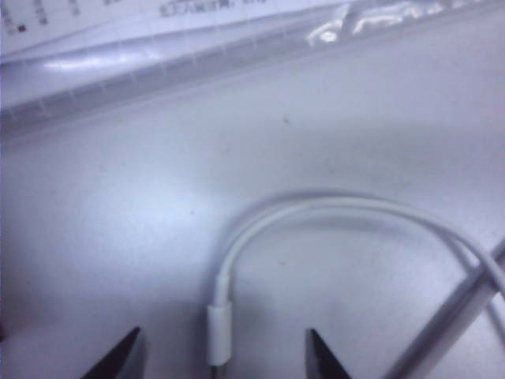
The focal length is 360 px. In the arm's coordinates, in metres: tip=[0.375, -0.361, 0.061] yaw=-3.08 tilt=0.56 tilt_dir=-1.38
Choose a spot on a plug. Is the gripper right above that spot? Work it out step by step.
Plug: pixel (218, 335)
Spot straight below the gripper: (237, 306)
Offset right in the image: about -0.005 m
Offset up in the image: about -0.010 m
Image right, in the arm's axes = (cos(yaw), sin(yaw)) = (cos(-3.08), sin(-3.08)) = (-0.998, -0.062)
Image up, in the arm's axes = (-sin(yaw), cos(yaw)) = (0.062, -0.998)
Move = offset right * image right + offset up * image up = -0.005 * (-0.998, -0.062) + (-0.010) * (0.062, -0.998) = (0.004, 0.010) m
Target = tip + move = (0.375, -0.361) + (0.004, 0.010) = (0.379, -0.351) m
Distance to move = sqrt(0.004^2 + 0.010^2) = 0.011 m
Lined up (within 0.02 m)? 0.011 < 0.02, so yes
